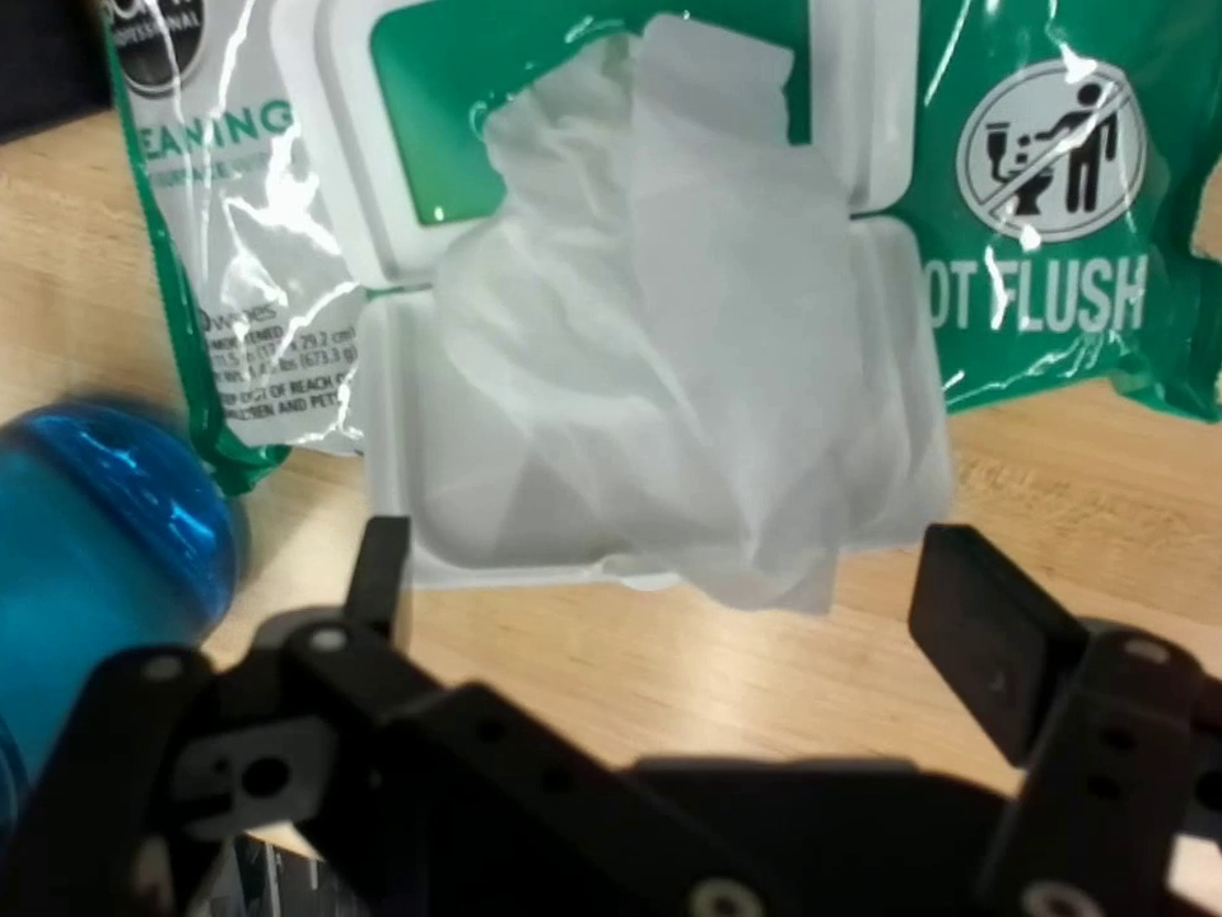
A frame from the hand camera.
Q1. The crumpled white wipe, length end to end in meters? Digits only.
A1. 0.101

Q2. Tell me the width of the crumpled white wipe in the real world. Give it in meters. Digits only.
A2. 0.066

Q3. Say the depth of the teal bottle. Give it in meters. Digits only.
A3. 0.224

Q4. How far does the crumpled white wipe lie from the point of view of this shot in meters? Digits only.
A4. 0.152

